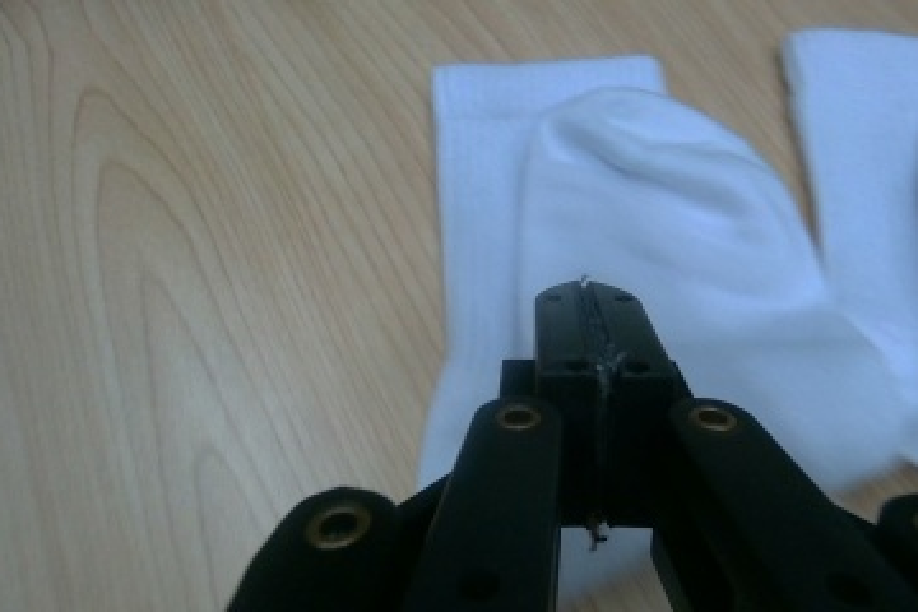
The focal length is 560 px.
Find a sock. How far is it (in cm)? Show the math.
Position in the image: (661, 212)
Edge pixels: (523, 189), (875, 352)
Apparent size = √((875 - 523)² + (352 - 189)²) = 388 px
True size ≈ 10.2 cm
Distance from the camera = focal length · true size / apparent size = 560 · 10.2 / 388 = 14.7 cm
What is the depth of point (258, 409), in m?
0.132
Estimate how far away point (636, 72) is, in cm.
17.9
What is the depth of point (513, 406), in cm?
7.5
